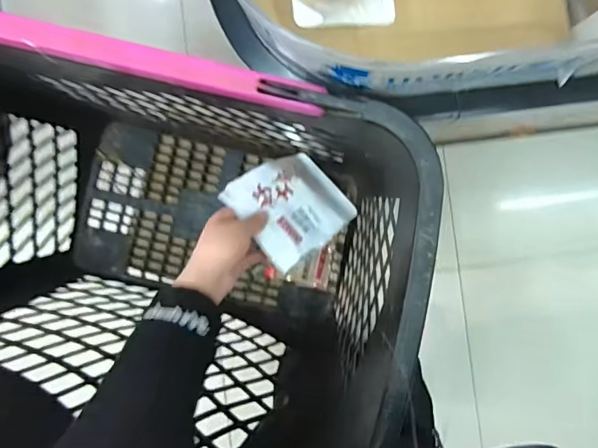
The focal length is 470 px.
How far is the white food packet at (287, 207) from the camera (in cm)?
56.6
